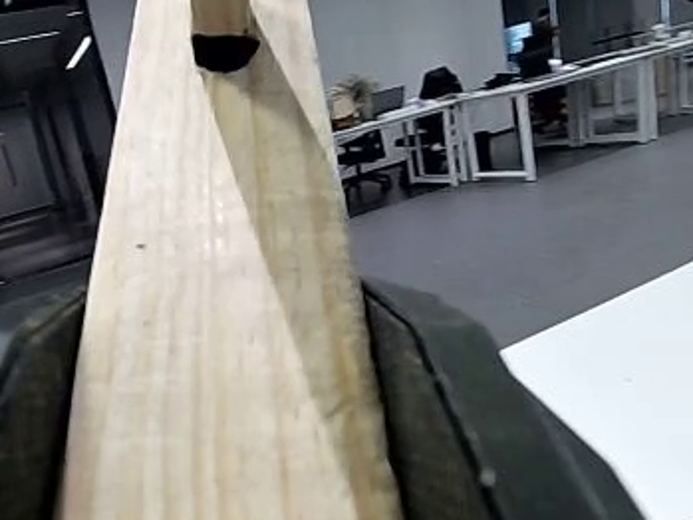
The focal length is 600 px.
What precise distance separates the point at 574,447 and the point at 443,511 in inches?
0.57

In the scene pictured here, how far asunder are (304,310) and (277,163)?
0.095 ft

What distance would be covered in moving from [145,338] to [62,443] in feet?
0.057

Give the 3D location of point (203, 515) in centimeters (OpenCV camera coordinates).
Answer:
(-1.7, 3.0, 6.7)

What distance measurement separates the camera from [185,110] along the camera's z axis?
0.350ft

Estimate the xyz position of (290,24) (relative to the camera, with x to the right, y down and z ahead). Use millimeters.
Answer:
(-11, -47, 122)

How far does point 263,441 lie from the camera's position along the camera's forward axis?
0.073m

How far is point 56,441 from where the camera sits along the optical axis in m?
0.071

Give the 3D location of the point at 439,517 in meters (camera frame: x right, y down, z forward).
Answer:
(0.010, 0.027, 0.065)

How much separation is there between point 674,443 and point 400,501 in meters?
0.437

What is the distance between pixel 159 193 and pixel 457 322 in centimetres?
5.2

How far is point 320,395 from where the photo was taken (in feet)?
0.253

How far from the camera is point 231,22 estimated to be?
0.359 ft

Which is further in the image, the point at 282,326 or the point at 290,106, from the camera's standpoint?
the point at 290,106

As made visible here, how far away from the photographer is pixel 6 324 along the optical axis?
2.73 inches

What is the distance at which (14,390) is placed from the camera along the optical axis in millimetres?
62

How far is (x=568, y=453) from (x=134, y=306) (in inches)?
2.26

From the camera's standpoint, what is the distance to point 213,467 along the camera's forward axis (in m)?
0.070

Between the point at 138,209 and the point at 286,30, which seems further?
the point at 286,30

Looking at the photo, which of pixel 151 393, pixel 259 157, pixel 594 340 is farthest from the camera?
pixel 594 340

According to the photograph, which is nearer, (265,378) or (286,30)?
(265,378)

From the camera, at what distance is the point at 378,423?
7.7 cm

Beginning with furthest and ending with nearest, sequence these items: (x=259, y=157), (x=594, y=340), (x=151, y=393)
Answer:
(x=594, y=340) > (x=259, y=157) > (x=151, y=393)
